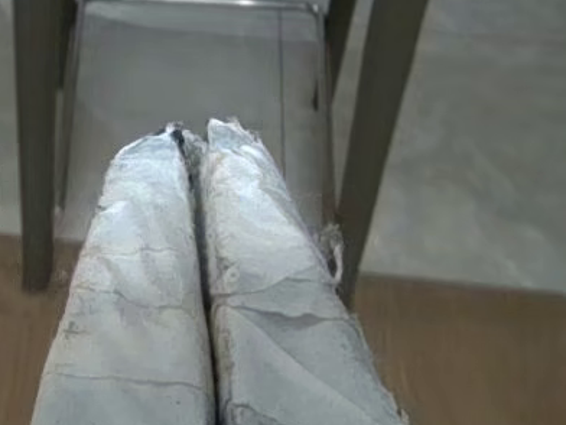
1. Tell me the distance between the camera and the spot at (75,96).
133.8 centimeters
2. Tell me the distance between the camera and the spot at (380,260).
116.8 centimeters
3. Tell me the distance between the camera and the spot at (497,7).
170.1 centimeters
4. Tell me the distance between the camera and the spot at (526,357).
108.8 centimeters
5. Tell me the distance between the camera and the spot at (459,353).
107.9 centimeters
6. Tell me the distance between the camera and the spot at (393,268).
116.3 centimeters
